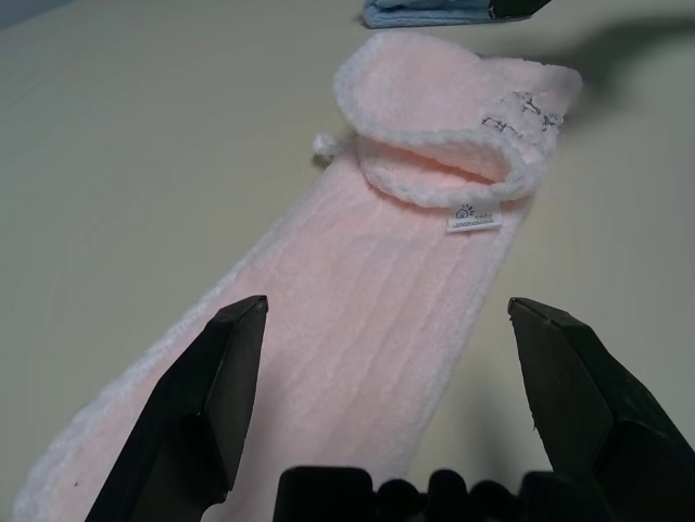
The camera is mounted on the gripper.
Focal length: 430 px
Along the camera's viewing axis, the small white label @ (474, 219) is 223 mm out.
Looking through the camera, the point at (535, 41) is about 364 mm away.
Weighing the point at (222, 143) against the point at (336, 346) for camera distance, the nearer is the point at (336, 346).
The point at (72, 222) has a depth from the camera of 300 mm.
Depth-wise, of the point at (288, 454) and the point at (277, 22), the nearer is the point at (288, 454).
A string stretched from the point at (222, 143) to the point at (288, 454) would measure 255 mm.
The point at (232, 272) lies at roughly 236 mm from the camera.
